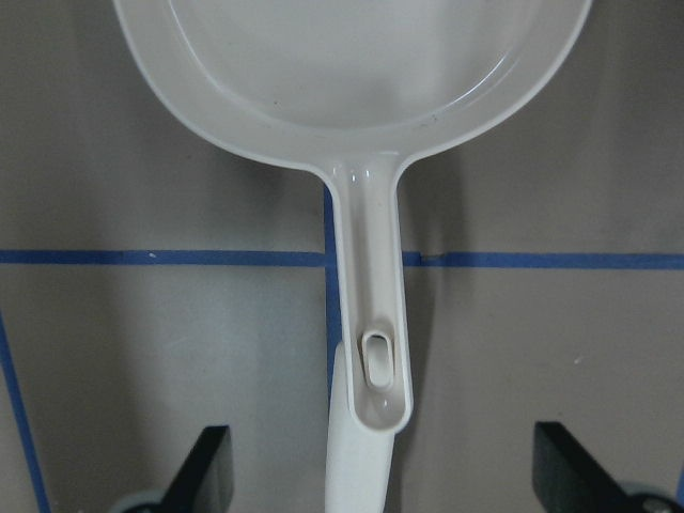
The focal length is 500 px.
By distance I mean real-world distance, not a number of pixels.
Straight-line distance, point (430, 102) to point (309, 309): 14.7 cm.
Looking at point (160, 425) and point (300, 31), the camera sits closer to point (300, 31).
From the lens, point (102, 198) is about 31.1 cm away.
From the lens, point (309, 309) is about 32.3 cm away.
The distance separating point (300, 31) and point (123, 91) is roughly 11.0 cm.
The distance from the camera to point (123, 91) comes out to 28.9 cm.
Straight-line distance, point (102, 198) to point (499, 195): 24.3 cm.
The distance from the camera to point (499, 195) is 29.0 cm.
